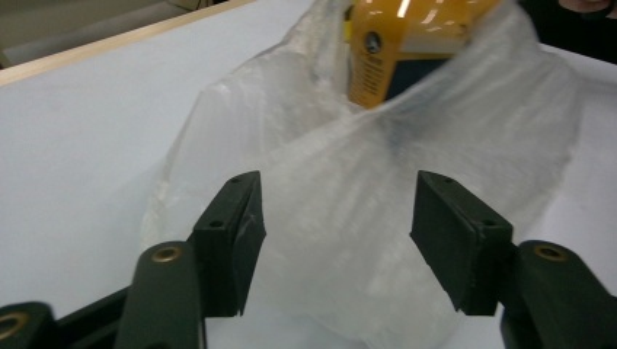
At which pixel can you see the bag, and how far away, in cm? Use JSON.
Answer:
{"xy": [379, 189], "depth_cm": 23.6}

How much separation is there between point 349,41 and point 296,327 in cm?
15.8

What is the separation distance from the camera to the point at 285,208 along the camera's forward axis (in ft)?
0.711

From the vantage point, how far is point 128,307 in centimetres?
5.5

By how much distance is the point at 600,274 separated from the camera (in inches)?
8.28

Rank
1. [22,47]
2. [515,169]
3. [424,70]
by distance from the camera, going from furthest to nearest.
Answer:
[22,47] → [515,169] → [424,70]

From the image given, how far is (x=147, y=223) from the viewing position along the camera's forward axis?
20.5cm

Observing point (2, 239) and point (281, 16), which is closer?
point (2, 239)

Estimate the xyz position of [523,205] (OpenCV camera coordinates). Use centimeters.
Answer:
(16.7, 2.4, 24.4)

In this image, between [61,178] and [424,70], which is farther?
[61,178]

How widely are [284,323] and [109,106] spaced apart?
241 mm

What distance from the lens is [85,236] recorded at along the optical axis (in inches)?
7.67

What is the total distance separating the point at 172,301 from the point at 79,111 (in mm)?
287

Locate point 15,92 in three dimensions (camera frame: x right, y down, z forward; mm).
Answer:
(-262, -74, 281)

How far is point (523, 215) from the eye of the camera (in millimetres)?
238

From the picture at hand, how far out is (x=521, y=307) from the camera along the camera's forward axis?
0.062 m

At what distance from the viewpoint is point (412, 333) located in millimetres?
175

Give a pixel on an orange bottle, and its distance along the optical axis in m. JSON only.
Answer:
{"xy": [406, 37], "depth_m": 0.144}

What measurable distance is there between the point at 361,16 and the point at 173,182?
0.543 ft
